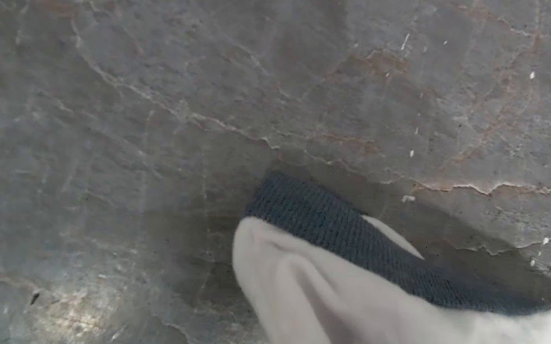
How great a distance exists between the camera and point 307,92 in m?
0.12

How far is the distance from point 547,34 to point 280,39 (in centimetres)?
10.1

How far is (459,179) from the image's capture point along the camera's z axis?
12.7 centimetres

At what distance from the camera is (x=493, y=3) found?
0.12m

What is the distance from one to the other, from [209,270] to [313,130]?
51 mm

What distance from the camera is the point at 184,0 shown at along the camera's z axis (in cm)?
11.1

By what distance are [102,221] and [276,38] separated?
2.73 inches

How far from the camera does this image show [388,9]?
12.0cm

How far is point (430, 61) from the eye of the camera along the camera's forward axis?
0.12 m

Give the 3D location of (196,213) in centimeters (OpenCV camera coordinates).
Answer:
(-2.2, 1.1, 11.4)

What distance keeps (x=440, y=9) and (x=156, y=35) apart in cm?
9.1

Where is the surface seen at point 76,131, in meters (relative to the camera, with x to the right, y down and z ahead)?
(-0.052, -0.010, 0.109)

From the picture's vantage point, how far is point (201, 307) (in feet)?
0.38

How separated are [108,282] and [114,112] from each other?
0.144 ft

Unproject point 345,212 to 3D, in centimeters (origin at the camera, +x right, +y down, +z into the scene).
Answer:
(2.3, 1.2, 11.8)

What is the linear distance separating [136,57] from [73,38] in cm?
1.5

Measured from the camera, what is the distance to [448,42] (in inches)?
4.86

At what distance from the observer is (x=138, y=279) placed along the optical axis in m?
0.11
